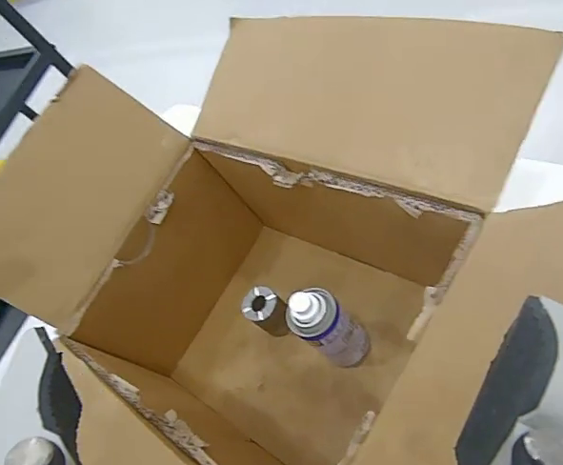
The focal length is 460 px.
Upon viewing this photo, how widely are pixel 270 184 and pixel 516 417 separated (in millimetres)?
380

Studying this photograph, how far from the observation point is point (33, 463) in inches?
2.84

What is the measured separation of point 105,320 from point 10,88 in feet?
1.77

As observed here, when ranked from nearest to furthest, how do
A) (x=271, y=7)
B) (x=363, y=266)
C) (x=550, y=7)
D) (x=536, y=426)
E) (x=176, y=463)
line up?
(x=536, y=426)
(x=176, y=463)
(x=363, y=266)
(x=550, y=7)
(x=271, y=7)

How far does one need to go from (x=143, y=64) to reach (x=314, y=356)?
2.18 metres

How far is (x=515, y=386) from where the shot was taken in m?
0.08

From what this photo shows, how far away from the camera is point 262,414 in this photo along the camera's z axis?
1.468 feet

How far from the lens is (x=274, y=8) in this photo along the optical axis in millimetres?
2031

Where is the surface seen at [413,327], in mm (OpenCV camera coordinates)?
(111, 84, 380)

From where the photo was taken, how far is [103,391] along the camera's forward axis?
13.80 inches

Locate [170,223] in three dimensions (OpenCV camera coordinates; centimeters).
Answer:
(-11.3, -0.4, 47.5)

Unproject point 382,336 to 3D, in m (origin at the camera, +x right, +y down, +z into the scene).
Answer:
(0.095, 0.104, 0.429)

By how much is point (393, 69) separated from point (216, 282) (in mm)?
309

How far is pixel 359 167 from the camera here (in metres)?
0.34

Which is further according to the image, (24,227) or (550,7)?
(550,7)

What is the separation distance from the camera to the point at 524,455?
65 mm

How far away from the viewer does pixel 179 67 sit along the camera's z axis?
2.13 m

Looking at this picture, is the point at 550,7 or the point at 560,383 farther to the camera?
the point at 550,7

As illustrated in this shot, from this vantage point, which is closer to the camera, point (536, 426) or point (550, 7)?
point (536, 426)

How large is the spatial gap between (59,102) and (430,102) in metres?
0.33

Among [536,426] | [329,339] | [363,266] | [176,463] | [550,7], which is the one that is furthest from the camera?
[550,7]

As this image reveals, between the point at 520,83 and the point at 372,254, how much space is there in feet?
0.69

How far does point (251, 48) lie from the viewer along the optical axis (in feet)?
1.44
